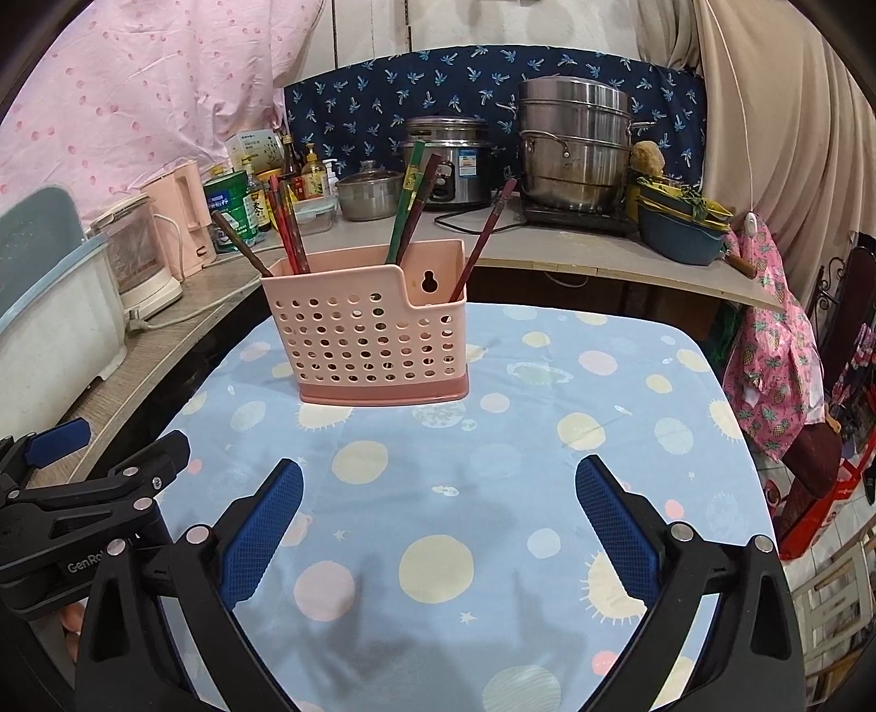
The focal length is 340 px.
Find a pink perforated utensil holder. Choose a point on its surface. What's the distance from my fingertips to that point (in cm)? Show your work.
Where the fingertips would meet: pixel (443, 461), depth ≈ 12.9 cm
Pink perforated utensil holder: pixel (369, 332), depth ≈ 29.6 cm
Ahead = object depth - fingertip depth = 29.6 - 12.9 = 16.7 cm
Right of the fingertips ≈ -6.4 cm
Down from the fingertips ≈ -6.8 cm
Distance = √(ahead² + right² + down²) = √(16.7² + (-6.4)² + (-6.8)²) = 19.1 cm
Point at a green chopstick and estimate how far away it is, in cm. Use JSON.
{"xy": [411, 171], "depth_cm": 21.4}
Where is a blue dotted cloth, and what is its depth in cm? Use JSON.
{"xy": [439, 572], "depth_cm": 20.9}
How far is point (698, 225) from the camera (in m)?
0.49
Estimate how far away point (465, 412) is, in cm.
33.0
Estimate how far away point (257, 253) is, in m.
0.61
